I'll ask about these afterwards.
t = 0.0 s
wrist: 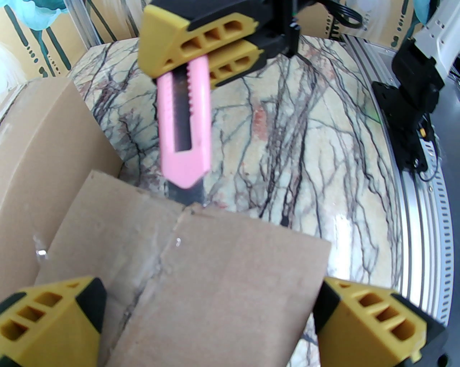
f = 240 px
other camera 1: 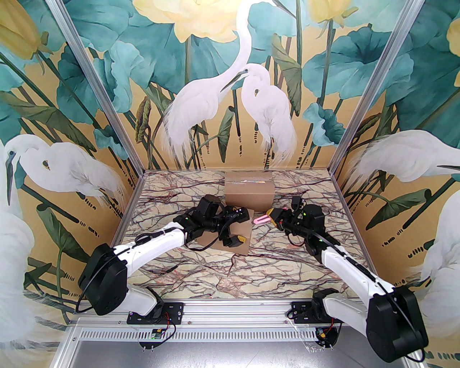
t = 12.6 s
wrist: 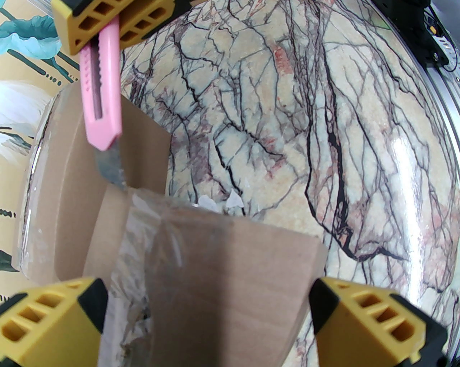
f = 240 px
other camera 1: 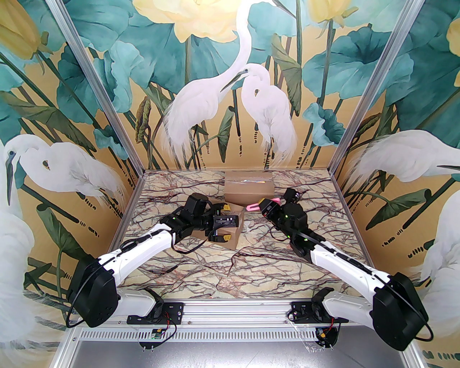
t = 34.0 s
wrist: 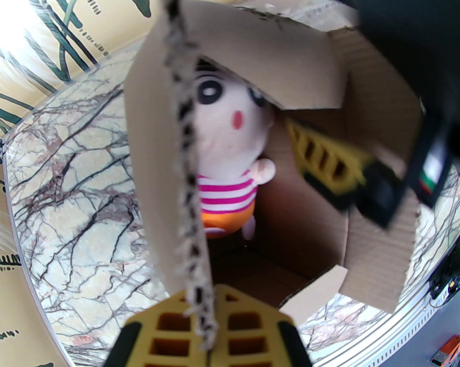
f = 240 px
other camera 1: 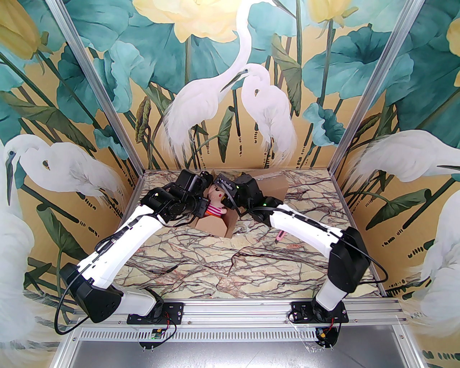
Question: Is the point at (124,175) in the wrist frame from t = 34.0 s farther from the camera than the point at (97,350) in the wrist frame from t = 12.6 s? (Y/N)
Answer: Y.

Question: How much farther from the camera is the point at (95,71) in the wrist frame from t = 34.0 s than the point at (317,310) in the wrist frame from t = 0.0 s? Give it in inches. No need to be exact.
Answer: 14in.

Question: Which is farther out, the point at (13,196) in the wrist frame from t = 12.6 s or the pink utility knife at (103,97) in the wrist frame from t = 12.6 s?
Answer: The point at (13,196) in the wrist frame from t = 12.6 s.

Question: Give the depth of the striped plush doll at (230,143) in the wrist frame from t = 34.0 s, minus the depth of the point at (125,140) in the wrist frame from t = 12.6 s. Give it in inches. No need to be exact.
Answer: -3in.

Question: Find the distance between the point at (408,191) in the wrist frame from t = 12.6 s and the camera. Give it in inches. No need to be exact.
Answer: 7in.

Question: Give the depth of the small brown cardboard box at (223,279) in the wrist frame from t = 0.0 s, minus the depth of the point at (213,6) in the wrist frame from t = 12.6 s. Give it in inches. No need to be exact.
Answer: -14in.

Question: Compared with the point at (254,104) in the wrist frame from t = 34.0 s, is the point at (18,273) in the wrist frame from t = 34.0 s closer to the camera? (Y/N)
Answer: N.

